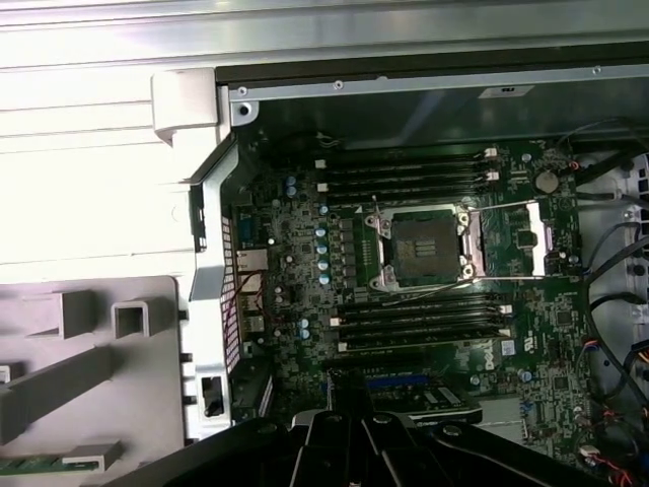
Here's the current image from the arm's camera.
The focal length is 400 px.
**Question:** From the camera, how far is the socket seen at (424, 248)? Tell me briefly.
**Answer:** From where the picture was taken, the socket seen at (424, 248) is about 13.9 inches away.

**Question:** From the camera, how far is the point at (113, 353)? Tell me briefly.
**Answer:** From where the picture was taken, the point at (113, 353) is about 14.2 inches away.

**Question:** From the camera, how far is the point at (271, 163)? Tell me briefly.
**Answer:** From where the picture was taken, the point at (271, 163) is about 13.8 inches away.

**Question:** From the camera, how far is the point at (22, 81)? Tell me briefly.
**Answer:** From where the picture was taken, the point at (22, 81) is about 14.6 inches away.

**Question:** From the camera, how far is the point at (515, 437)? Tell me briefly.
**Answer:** From where the picture was taken, the point at (515, 437) is about 13.8 inches away.

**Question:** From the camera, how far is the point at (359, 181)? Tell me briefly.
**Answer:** From where the picture was taken, the point at (359, 181) is about 13.9 inches away.

